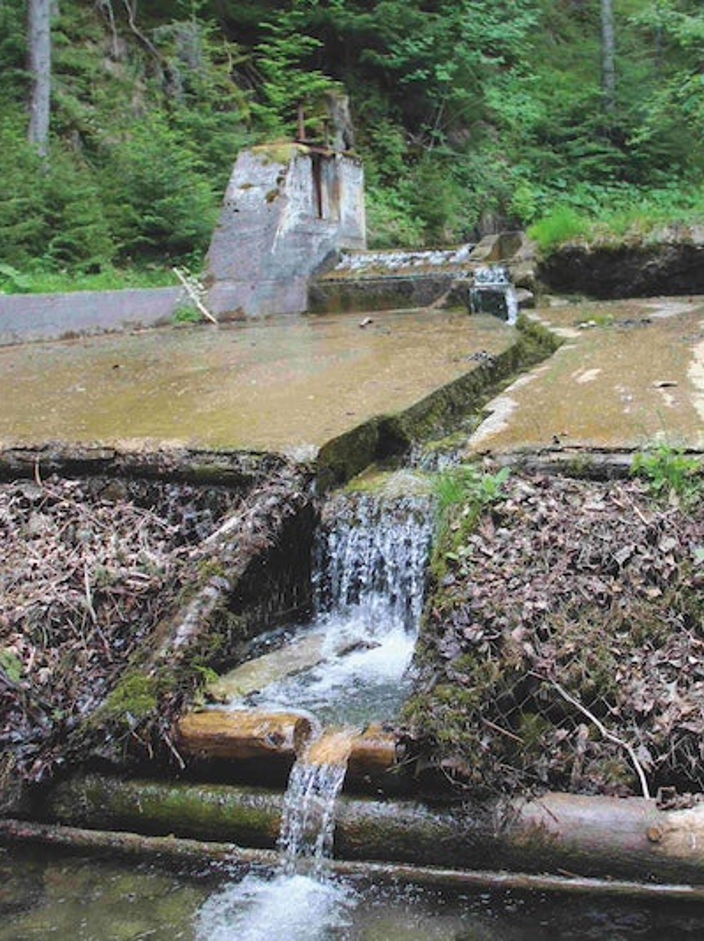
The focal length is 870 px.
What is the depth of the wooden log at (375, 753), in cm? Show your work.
Edge pixels: (372, 725), (372, 775)
Real span ~ 14.9 cm
Apparent span = 775 - 725 = 50 px
Distance = focal length * real span / apparent span = 870 * 14.9 / 50 = 259.3 cm
